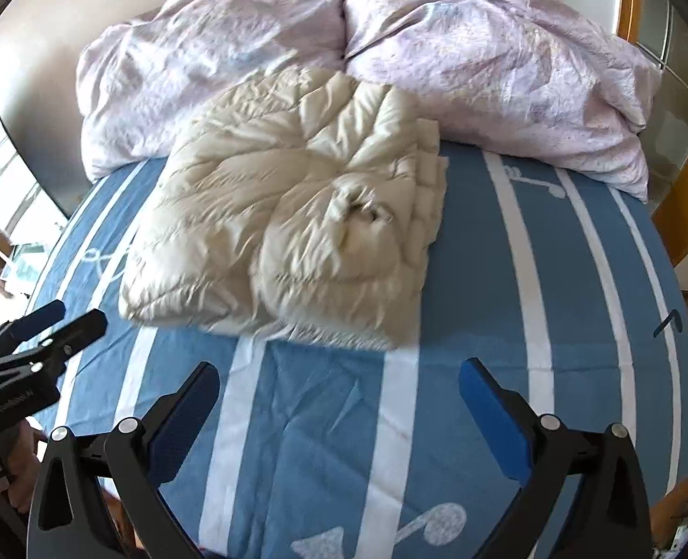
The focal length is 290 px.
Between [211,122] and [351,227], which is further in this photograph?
[211,122]

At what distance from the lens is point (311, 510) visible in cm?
17.4

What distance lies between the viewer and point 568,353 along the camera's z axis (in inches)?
8.55

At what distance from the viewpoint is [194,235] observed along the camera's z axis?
7.99 inches

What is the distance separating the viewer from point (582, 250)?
277 millimetres

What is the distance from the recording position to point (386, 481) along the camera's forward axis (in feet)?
0.605

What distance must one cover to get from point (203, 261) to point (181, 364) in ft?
0.415

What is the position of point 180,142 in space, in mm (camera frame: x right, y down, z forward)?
(-202, -171, 287)

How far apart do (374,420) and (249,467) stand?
112mm

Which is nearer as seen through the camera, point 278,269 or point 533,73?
point 278,269

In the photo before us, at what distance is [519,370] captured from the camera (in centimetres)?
22.0

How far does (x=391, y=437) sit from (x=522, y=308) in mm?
178

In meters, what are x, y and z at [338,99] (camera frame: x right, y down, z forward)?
(-0.005, -0.189, 0.262)

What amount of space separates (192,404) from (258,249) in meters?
0.131

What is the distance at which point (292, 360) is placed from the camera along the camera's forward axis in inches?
9.50

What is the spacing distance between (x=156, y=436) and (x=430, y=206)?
10.36 inches

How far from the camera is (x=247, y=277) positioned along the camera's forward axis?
7.55 inches

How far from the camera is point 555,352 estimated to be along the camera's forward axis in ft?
0.726

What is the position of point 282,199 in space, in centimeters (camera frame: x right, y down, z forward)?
(-4.6, -6.1, 20.8)

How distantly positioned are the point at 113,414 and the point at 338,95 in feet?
1.383

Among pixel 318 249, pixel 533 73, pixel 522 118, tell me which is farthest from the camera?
pixel 522 118

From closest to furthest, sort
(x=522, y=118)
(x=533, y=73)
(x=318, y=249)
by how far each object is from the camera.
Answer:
(x=318, y=249)
(x=533, y=73)
(x=522, y=118)

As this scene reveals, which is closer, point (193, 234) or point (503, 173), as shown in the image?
point (193, 234)
